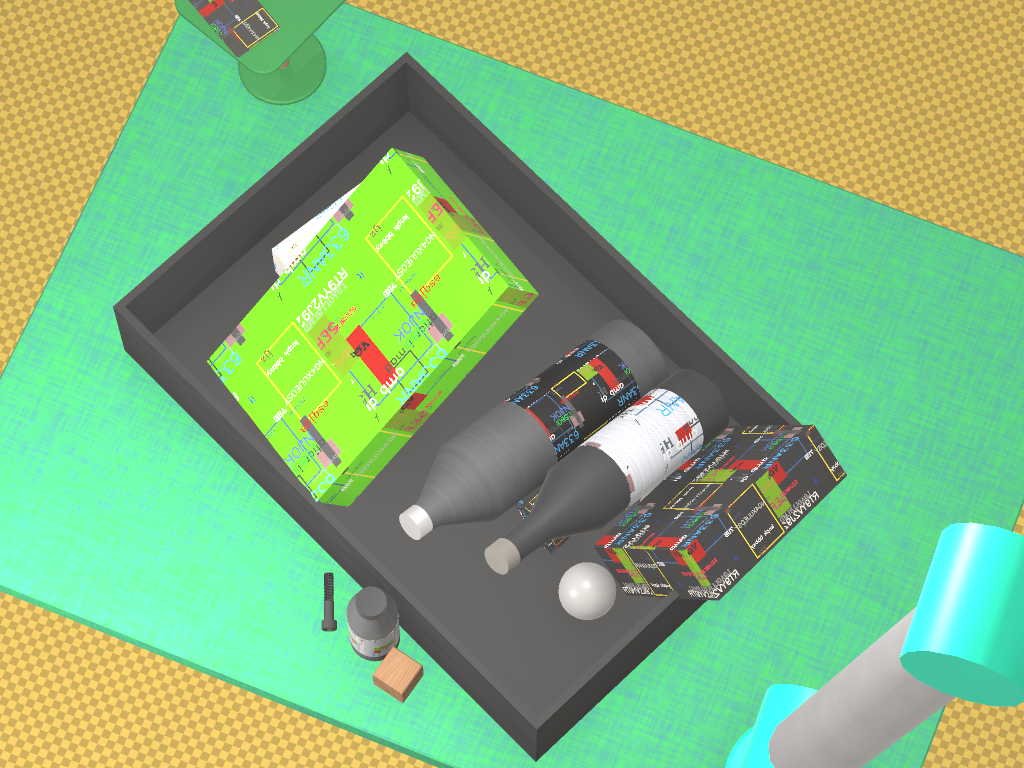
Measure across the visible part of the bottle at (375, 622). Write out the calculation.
Physical span ≈ 4.8 cm
Endpoints: (348, 625), (398, 621)
Span in the image = √((398 - 348)² + (625 - 621)²) = 50 px
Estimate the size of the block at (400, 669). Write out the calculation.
Physical span ≈ 4.1 cm
Endpoints: (386, 692), (409, 657)
Span in the image = √((409 - 386)² + (692 - 657)²) = 42 px
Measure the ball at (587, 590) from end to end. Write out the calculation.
Physical span ≈ 5.6 cm
Endpoints: (587, 562), (587, 619)
Span in the image = 619 - 562 = 57 px
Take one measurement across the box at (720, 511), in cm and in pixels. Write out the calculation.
Physical span ≈ 24.5 cm
Endpoints: (632, 595), (812, 425)
Span in the image = √((812 - 632)² + (595 - 425)²) = 248 px
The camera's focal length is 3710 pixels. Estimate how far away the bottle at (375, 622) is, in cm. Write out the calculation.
Distance = focal length · physical span / span in the image = 3710 · 4.8 / 50 = 356.2 cm
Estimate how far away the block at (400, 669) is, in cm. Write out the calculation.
Distance = focal length · physical span / span in the image = 3710 · 4.1 / 42 = 362.2 cm
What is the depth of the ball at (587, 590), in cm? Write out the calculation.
Distance = focal length · physical span / span in the image = 3710 · 5.6 / 57 = 364.5 cm
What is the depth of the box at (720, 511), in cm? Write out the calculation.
Distance = focal length · physical span / span in the image = 3710 · 24.5 / 248 = 366.5 cm
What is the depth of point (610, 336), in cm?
364.5
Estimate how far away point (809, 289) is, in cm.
379.5
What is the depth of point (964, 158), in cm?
455.7
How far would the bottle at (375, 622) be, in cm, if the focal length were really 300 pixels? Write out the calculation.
Distance = focal length · physical span / span in the image = 300 · 4.8 / 50 = 28.8 cm
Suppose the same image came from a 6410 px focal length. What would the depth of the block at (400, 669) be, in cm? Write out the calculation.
Distance = focal length · physical span / span in the image = 6410 · 4.1 / 42 = 625.7 cm
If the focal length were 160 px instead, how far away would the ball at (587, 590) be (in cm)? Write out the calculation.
Distance = focal length · physical span / span in the image = 160 · 5.6 / 57 = 15.7 cm
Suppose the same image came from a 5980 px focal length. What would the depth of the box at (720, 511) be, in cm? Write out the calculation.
Distance = focal length · physical span / span in the image = 5980 · 24.5 / 248 = 590.8 cm
